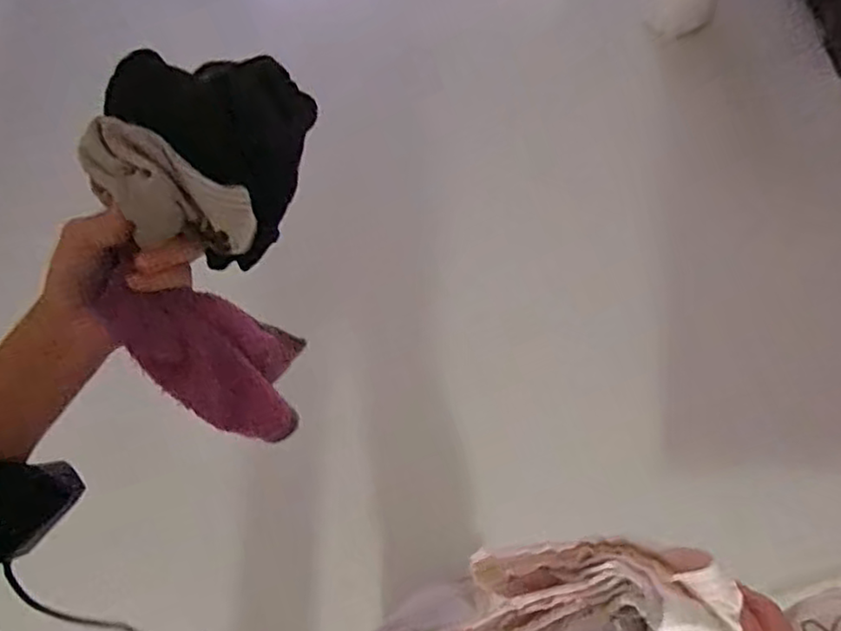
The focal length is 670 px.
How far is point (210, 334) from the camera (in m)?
0.434
